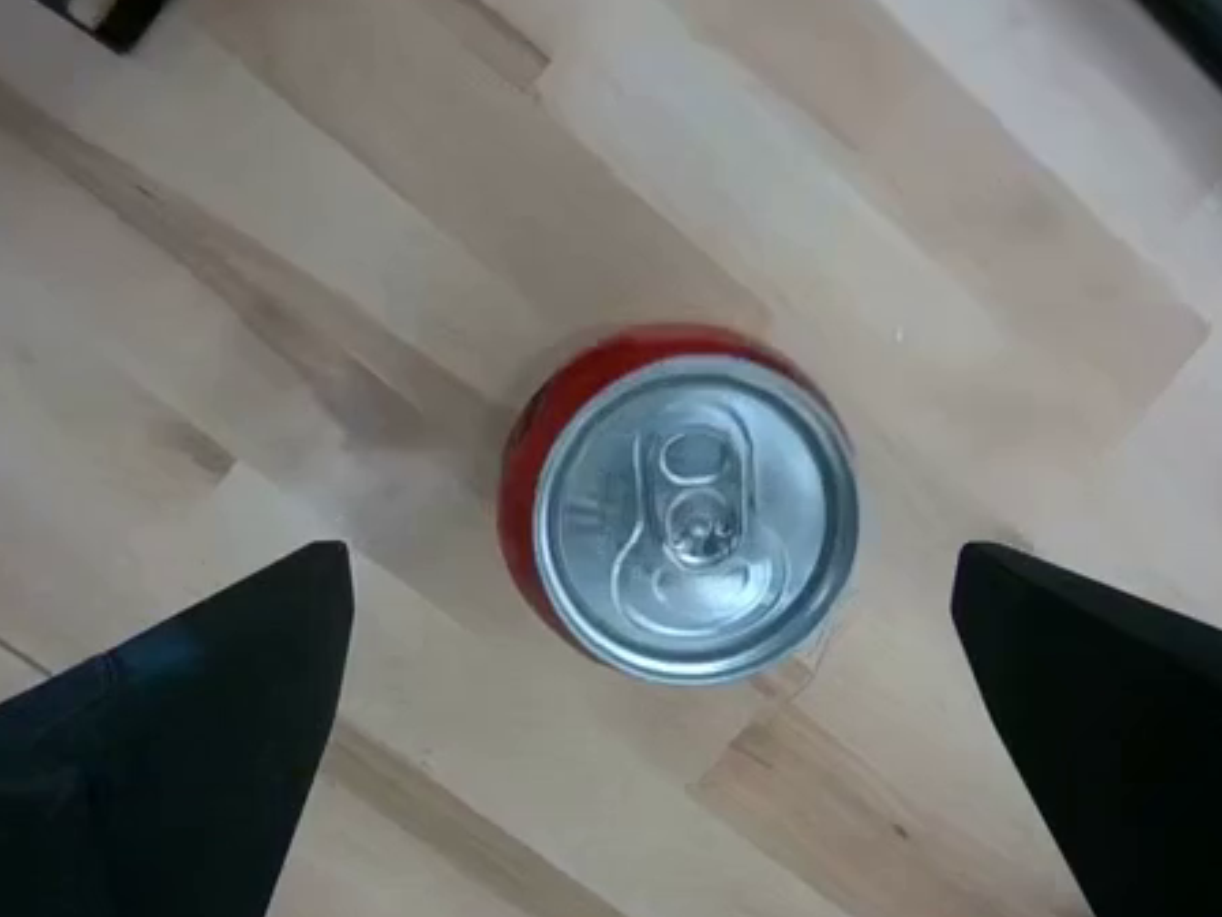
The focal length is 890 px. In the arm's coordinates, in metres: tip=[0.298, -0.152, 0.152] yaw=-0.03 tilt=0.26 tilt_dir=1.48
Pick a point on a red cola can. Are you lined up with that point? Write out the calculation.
Red cola can: at (680, 484)
Where the gripper would land: (653, 531)
Error right in the image ≈ 0.004 m
Error up in the image ≈ 0.007 m
Image right, in the arm's axes = (cos(yaw), sin(yaw)) = (cos(-0.03), sin(-0.03)) = (1.000, -0.030)
Image up, in the arm's axes = (-sin(yaw), cos(yaw)) = (0.030, 1.000)
Move = error right × image right + error up × image up = 0.004 × (1.000, -0.030) + 0.007 × (0.030, 1.000) = (0.004, 0.007) m
Target = tip + move = (0.298, -0.152) + (0.004, 0.007) = (0.302, -0.145) m
Distance to move = √(0.004² + 0.007²) = 0.008 m
Lined up (within 0.02 m)? 0.008 < 0.02, so yes
